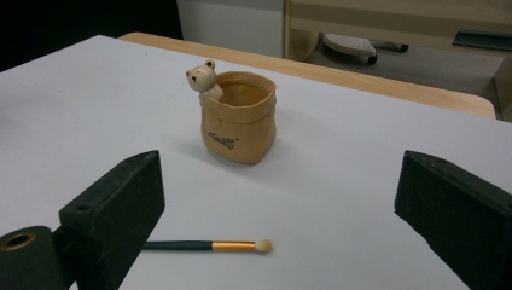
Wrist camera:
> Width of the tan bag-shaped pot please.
2.9 in or so.
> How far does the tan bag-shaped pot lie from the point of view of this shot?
Somewhere near 9.6 in.
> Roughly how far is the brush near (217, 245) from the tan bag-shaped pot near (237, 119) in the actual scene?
About 4.4 in.
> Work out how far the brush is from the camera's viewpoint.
8.4 in.
